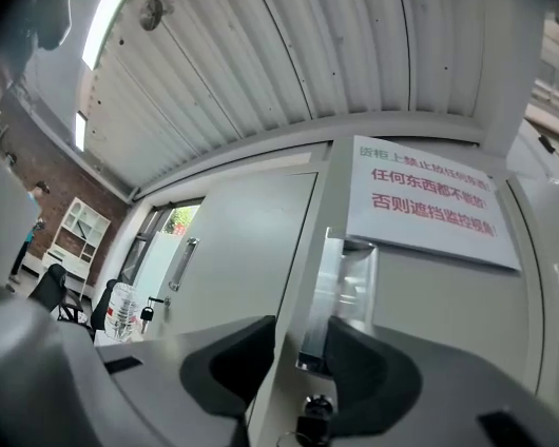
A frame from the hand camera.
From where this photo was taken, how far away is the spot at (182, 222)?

2.32 m

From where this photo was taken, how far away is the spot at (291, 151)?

1.22 m

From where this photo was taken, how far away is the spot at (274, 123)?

1.31 m

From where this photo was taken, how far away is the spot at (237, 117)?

1.35 m

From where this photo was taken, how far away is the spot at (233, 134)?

1.52 m

